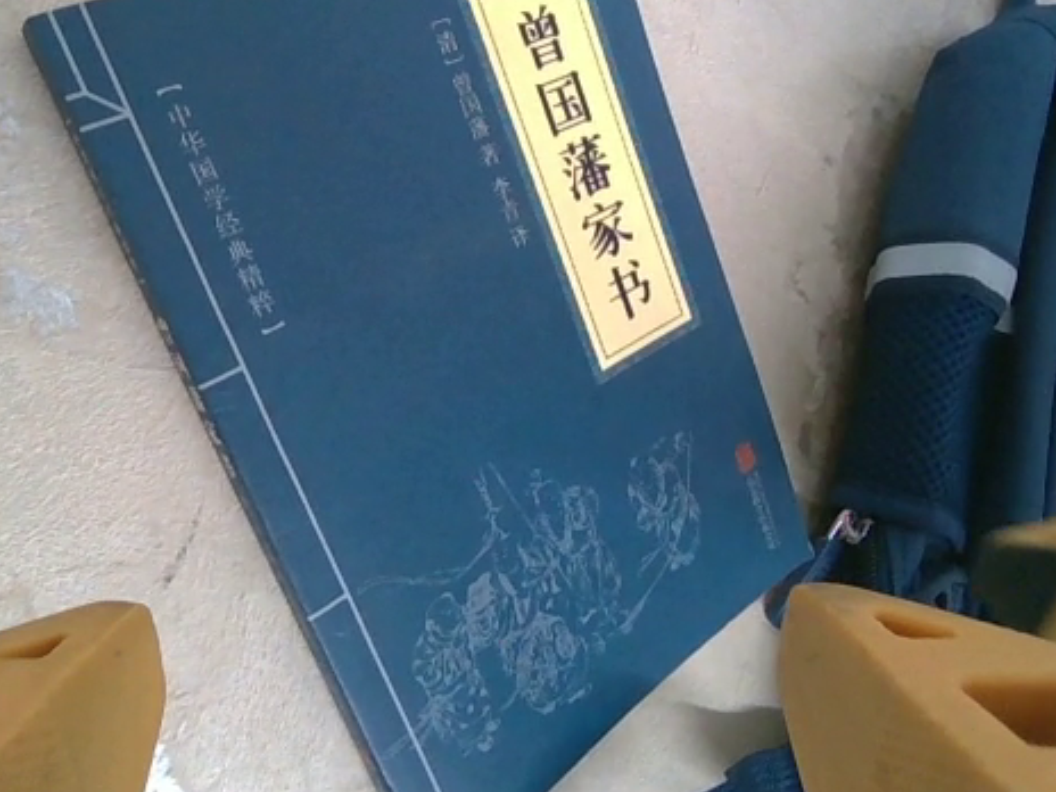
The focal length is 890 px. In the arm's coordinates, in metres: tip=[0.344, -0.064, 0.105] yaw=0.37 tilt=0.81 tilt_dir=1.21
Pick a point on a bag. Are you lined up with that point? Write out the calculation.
Bag: at (1004, 408)
Where the gripper would land if it went straight down: (190, 531)
Gap right in the picture ~ 0.225 m
Gap up in the picture ~ 0.023 m
Picture right, in the arm's axes = (cos(yaw), sin(yaw)) = (cos(0.37), sin(0.37)) = (0.932, 0.362)
Picture up, in the arm's axes = (-sin(yaw), cos(yaw)) = (-0.362, 0.932)
Move = gap right * picture right + gap up * picture up = 0.225 * (0.932, 0.362) + 0.023 * (-0.362, 0.932) = (0.201, 0.103) m
Goal = tip + move = (0.344, -0.064) + (0.201, 0.103) = (0.545, 0.039) m
Length of the move = sqrt(0.201**2 + 0.103**2) = 0.226 m
Lined up (within 0.02 m)? 0.226 >= 0.02, so no
